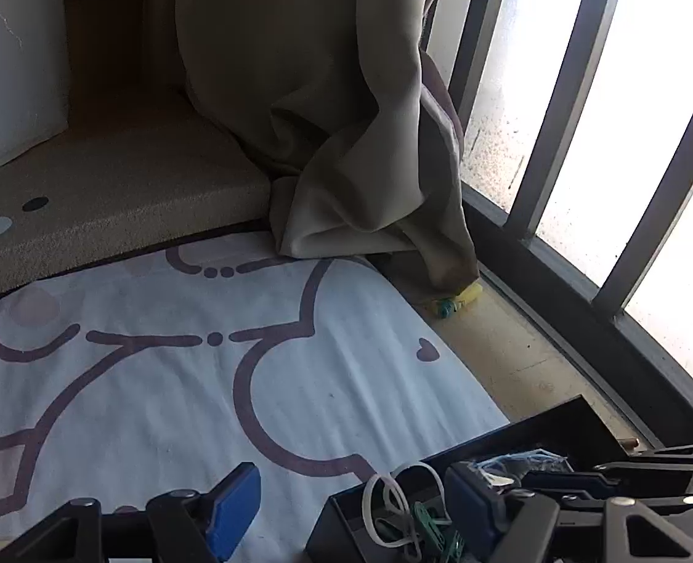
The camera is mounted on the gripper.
How much more distant from the viewpoint is the point at (615, 53) than the point at (18, 489)?
Depth difference is 0.122 m.
Please give distance of the point at (18, 489) from the point at (563, 306).
The distance is about 0.466 m.
What depth does the camera see the point at (674, 85) at?
The point at (674, 85) sits about 0.288 m away.
Tell me the distance between the point at (161, 209) and the point at (674, 85).
I get 0.454 m.
Give me the range from the camera to the point at (613, 230).
Somewhere near 0.383 m.
Estimate depth: the point at (161, 209).
Roughly 0.382 m from the viewpoint.
